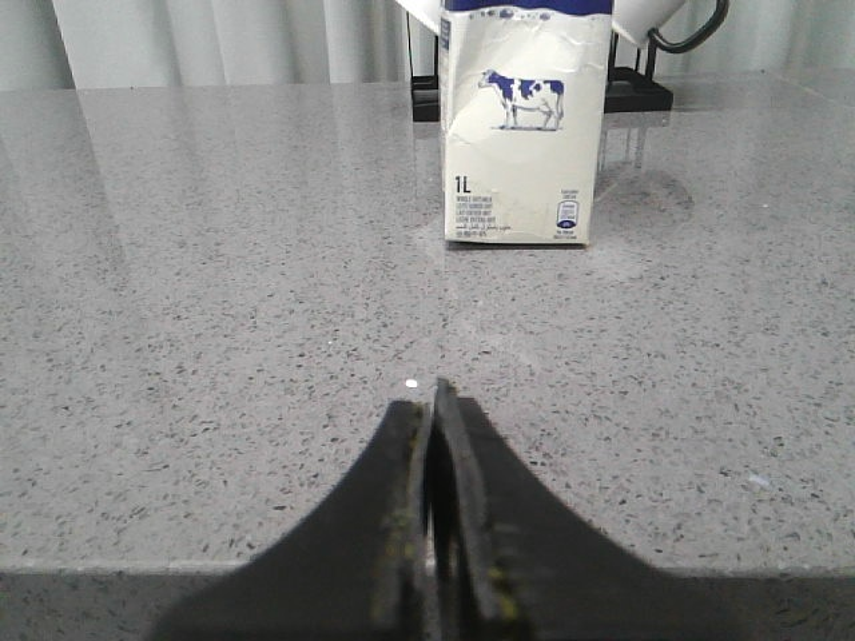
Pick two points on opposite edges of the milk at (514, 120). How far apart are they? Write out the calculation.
Actual span ≈ 7.2 cm
Edge pixels: (442, 119), (600, 122)
Span in the image = √((600 - 442)² + (122 - 119)²) = 158 px
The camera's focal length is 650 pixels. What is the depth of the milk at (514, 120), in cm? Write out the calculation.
Depth = focal length · actual span / span in the image = 650 · 7.2 / 158 = 29.6 cm
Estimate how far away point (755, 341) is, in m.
0.25
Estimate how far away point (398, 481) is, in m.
0.09
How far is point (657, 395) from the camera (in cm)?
22.7
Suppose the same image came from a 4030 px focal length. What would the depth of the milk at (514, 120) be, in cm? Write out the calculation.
Depth = focal length · actual span / span in the image = 4030 · 7.2 / 158 = 183.6 cm
